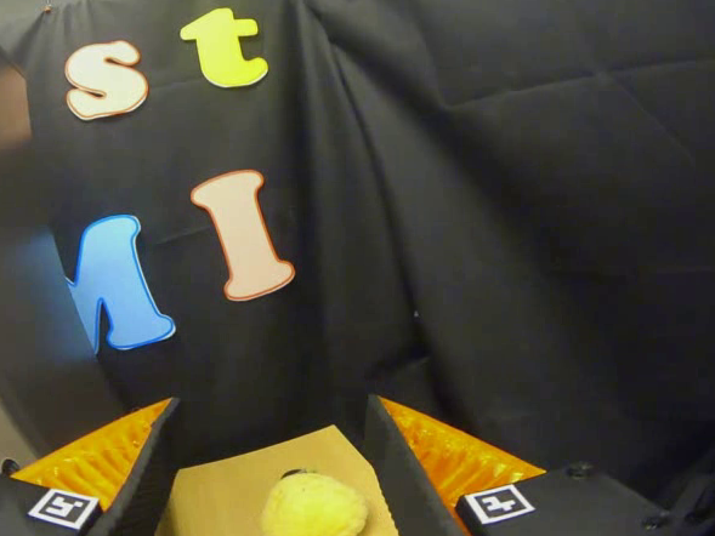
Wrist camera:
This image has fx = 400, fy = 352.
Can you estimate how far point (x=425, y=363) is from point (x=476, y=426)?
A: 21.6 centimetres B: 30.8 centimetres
A

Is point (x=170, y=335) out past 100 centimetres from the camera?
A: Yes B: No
B

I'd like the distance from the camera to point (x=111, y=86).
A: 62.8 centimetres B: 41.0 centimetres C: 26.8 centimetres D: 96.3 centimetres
A

